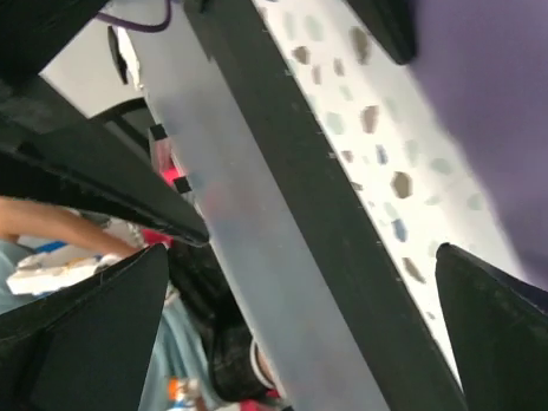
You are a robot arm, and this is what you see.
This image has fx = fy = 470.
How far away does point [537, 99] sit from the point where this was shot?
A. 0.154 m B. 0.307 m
A
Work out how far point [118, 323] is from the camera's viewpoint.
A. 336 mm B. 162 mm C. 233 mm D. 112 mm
D
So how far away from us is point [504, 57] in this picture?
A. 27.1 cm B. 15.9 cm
B
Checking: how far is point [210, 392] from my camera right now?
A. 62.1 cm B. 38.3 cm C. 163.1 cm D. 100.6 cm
D
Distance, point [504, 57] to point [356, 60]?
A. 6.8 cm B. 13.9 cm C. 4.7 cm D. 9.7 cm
D
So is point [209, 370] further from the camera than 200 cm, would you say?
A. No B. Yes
A
